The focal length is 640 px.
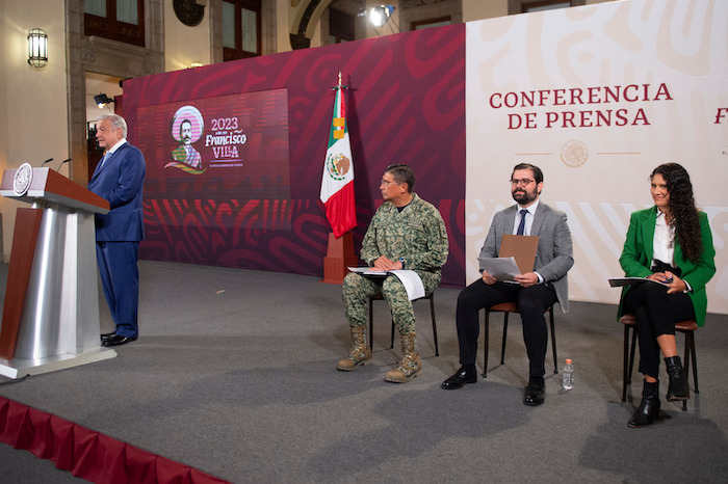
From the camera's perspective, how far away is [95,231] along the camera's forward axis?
12.5 ft

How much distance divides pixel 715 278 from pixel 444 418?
3320 mm

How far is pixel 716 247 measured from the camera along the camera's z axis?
492cm

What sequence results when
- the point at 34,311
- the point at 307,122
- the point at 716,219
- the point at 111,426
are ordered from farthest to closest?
the point at 307,122, the point at 716,219, the point at 34,311, the point at 111,426

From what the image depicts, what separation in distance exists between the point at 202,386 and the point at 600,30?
13.8 ft

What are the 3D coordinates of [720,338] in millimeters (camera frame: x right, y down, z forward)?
(2301, 621, 4160)

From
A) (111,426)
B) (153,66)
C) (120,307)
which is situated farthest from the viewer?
(153,66)

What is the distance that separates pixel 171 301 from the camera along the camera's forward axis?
5488mm

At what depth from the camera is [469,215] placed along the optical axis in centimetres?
597

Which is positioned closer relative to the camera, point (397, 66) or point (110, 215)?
point (110, 215)

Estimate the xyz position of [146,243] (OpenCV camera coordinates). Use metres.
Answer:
(-2.86, 0.02, 8.47)

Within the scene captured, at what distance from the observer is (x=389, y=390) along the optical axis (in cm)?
308

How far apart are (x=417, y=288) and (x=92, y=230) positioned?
1815 mm

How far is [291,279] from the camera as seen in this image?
674cm

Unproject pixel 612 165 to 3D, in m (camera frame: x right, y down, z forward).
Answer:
(2.02, -0.62, 5.24)

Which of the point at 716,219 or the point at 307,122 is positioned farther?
the point at 307,122

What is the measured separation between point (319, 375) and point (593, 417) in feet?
4.42

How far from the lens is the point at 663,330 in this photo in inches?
105

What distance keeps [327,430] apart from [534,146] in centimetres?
374

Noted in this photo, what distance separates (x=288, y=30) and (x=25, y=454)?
433 inches

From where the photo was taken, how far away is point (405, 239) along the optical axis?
348 cm

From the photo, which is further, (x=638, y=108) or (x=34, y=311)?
(x=638, y=108)

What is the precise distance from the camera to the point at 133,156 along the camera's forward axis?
3.86 m
